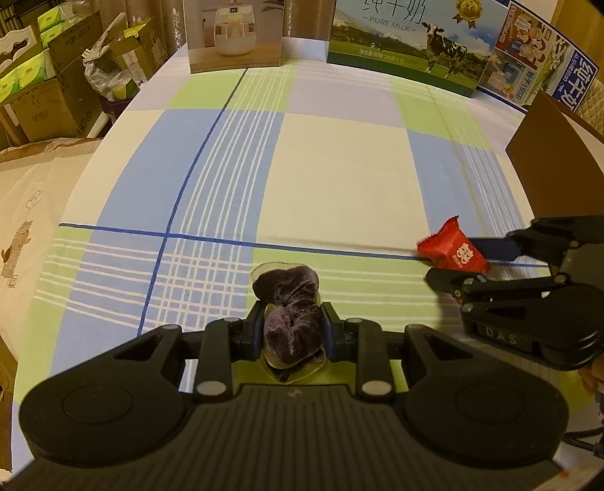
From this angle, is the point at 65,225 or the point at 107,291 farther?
the point at 65,225

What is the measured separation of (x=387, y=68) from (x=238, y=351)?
0.454 m

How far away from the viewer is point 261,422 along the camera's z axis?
1.95 inches

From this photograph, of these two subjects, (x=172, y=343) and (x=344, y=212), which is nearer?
(x=172, y=343)

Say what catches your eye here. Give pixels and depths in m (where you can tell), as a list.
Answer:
- brown cardboard box [547, 159]
- dark purple velvet scrunchie [290, 302]: 0.142 m
- pure-milk carton [408, 41]: 0.326 m
- checked tablecloth [332, 170]: 0.254 m
- humidifier box [236, 34]: 0.298 m

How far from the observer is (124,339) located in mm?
160

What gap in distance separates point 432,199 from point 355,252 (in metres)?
0.106

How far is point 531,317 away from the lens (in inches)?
3.84

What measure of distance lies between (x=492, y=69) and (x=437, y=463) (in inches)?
24.35

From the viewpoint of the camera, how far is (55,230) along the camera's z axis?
19.5 cm

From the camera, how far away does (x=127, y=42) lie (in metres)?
0.570

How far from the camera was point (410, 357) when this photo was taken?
0.082 metres

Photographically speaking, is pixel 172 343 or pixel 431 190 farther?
pixel 431 190

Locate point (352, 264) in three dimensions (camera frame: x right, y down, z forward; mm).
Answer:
(42, 17, 206)

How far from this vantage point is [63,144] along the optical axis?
633 mm

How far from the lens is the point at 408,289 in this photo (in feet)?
0.652

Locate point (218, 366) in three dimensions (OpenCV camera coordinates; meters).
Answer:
(-0.022, 0.035, 0.071)

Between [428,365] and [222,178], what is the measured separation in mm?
220
